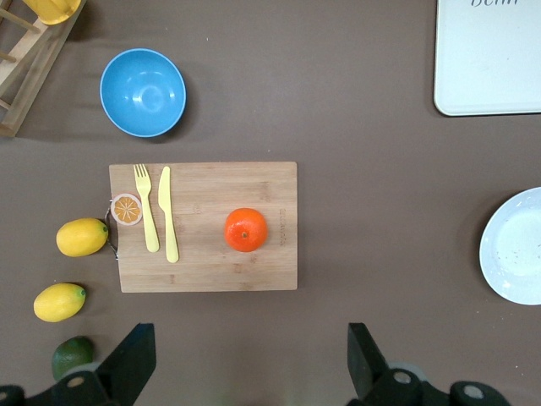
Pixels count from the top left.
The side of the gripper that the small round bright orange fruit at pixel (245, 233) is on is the left.
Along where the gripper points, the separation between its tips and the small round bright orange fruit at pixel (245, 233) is 37cm.
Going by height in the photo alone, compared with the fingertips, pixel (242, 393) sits lower.
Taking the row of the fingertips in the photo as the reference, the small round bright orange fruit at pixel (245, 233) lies above it.
